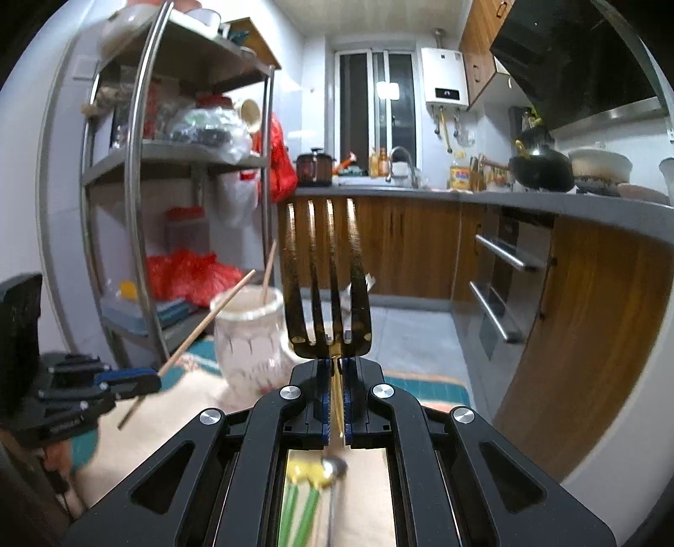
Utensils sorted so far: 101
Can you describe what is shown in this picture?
A black gripper holds a fork upright in a kitchen with a metal shelf rack, wooden cabinets and a counter full of cookware.
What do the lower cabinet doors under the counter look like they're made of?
Brown wood or wood-look panels
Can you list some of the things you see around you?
Fork, shelf rack, red bags, wok, cabinets, window
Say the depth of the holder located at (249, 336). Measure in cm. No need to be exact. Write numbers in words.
twenty-four centimetres
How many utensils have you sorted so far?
101 utensils
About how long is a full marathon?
A marathon is about 42.2 kilometres long.
